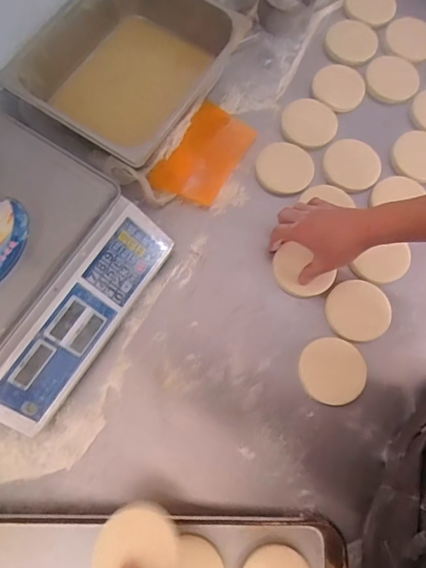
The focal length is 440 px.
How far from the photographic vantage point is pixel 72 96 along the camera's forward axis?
855 mm

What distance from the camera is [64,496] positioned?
606mm

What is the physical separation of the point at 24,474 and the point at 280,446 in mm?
351

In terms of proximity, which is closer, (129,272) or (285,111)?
(129,272)

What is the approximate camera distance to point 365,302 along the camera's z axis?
66.0cm

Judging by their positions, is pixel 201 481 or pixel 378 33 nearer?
pixel 201 481

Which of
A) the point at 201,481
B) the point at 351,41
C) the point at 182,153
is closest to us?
the point at 201,481

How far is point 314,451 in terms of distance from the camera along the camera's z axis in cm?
62.7

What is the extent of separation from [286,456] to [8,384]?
386mm

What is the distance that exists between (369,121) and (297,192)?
0.675ft

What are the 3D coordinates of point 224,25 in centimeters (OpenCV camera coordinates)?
(1.8, -42.0, 70.3)

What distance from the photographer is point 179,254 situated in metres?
0.693

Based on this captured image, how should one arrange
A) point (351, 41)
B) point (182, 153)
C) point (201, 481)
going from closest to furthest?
point (201, 481) < point (182, 153) < point (351, 41)

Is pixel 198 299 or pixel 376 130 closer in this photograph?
pixel 198 299

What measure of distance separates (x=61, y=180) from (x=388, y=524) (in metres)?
0.582

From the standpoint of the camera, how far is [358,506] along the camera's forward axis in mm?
628

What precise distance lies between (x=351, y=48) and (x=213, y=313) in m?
0.588

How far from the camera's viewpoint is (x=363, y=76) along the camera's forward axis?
783 millimetres

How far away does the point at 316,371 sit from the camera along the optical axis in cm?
64.4

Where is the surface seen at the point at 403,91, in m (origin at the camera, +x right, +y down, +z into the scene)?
(0.343, -0.347, 0.783)

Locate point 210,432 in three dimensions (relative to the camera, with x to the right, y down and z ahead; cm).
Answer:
(-0.3, 21.0, 62.6)

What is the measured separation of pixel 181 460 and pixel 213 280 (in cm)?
26.5

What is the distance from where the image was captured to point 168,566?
0.490 meters
